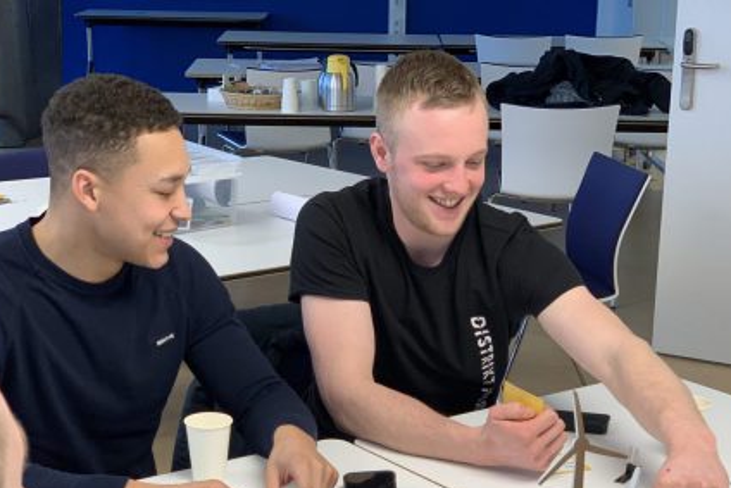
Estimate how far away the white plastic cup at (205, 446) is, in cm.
196.5
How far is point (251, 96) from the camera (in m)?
5.65
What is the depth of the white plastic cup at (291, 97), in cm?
562.5
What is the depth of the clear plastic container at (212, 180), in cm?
365.0
